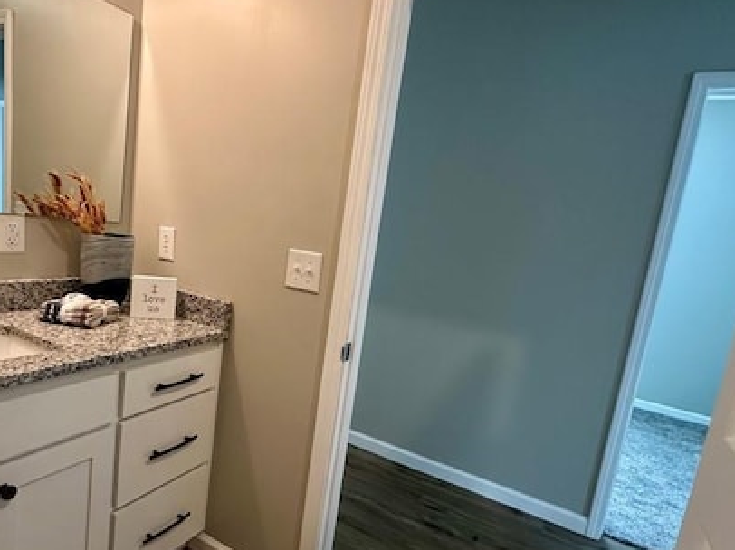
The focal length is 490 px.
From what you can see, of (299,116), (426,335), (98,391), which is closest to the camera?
(98,391)

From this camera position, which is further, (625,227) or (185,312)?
(625,227)

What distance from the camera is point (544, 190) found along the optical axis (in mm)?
2347

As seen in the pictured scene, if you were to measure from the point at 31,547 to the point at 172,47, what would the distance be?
1583 mm

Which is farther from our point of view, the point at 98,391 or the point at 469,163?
the point at 469,163

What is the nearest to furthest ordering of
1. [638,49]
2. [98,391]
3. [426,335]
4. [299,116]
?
[98,391] < [299,116] < [638,49] < [426,335]

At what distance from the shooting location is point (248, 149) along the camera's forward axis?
158 centimetres

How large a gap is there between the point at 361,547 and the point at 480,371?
1018mm

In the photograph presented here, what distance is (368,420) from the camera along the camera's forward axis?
2.84m

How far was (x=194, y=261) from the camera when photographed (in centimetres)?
170

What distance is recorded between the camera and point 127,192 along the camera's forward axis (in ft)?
5.86

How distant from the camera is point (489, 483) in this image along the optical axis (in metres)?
2.50

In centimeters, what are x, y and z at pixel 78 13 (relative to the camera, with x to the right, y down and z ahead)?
(-95, -86, 156)

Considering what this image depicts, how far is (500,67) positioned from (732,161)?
2748 mm

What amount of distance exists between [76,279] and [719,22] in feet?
8.55

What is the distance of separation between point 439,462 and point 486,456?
0.26 meters

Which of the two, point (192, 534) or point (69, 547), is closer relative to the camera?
point (69, 547)

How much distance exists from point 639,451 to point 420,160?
2.56m

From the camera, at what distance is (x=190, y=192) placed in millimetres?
1690

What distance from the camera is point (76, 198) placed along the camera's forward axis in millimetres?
1595

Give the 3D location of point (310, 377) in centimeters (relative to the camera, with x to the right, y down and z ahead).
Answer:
(-19, 33, 154)

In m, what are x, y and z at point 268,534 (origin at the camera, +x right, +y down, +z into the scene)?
(-0.35, 0.90, 1.64)

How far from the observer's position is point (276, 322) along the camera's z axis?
158cm
